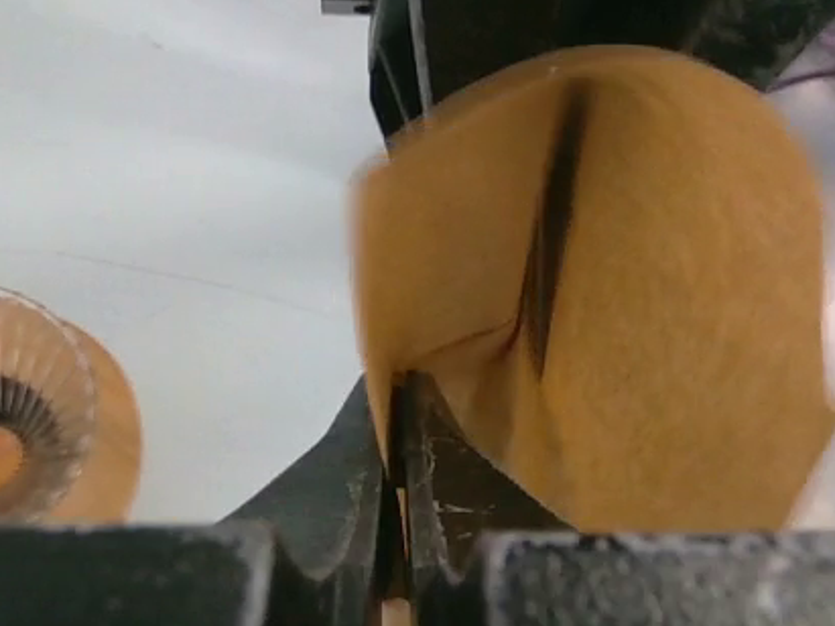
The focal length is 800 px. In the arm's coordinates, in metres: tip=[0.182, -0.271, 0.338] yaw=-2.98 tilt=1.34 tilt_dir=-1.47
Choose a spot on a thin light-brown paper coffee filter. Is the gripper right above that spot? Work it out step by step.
Thin light-brown paper coffee filter: pixel (592, 246)
Going straight down, the gripper lands at: (397, 388)
Error right in the picture: about 0.025 m
Error up in the picture: about 0.015 m
Picture right, in the arm's axes = (cos(yaw), sin(yaw)) = (cos(-2.98), sin(-2.98)) = (-0.987, -0.161)
Picture up, in the arm's axes = (-sin(yaw), cos(yaw)) = (0.161, -0.987)
Move = error right * picture right + error up * picture up = 0.025 * (-0.987, -0.161) + 0.015 * (0.161, -0.987) = (-0.022, -0.019) m
New position = tip + move = (0.182, -0.271) + (-0.022, -0.019) = (0.160, -0.290) m
Distance to move = sqrt((-0.022)^2 + (-0.019)^2) = 0.029 m
Lined up (within 0.02 m)? 0.029 >= 0.02, so no
